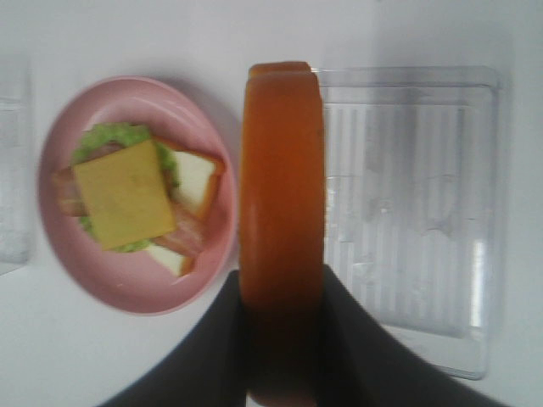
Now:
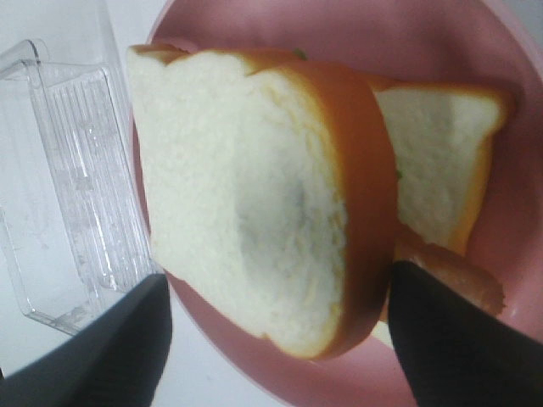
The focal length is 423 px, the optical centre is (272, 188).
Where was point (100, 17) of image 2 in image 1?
[27, 74]
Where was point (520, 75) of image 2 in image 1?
[225, 157]
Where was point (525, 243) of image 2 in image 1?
[225, 220]
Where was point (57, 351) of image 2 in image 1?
on the gripper
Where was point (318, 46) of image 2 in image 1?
[158, 127]
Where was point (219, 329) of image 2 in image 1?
[75, 269]
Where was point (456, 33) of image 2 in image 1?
[209, 137]
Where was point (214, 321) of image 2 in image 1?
[72, 264]
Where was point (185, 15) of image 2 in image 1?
[94, 97]
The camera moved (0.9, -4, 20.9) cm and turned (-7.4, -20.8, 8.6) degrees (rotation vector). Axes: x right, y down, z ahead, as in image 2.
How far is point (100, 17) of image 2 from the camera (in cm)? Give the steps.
Match in image 1: (27, 74)
Lens distortion: small
Corrected for the turn = (27, 74) rotated by (7.4, 20.8, -8.6) degrees = (182, 56)
Parallax in x = 182 - 100 = 82 px
Pixels from centre = 182 - 272 = -90 px
Depth = (focal length * move right - pixels from centre * move ahead) / parallax = (423 * 0.9 - (-90) * 20.9) / 82 = (380.7 - (-1881)) / 82 = 2261.7 / 82 = 27.6 cm
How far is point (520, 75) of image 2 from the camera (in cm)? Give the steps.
Match in image 1: (225, 157)
Lens distortion: small
Corrected for the turn = (225, 157) rotated by (7.4, 20.8, -8.6) degrees = (373, 95)
Parallax in x = 373 - 520 = -147 px
Pixels from centre = 373 - 272 = 101 px
Depth = (focal length * move right - pixels from centre * move ahead) / parallax = (423 * 0.9 - 101 * 20.9) / (-147) = (380.7 - 2110.9) / (-147) = -1730.2 / (-147) = 11.8 cm
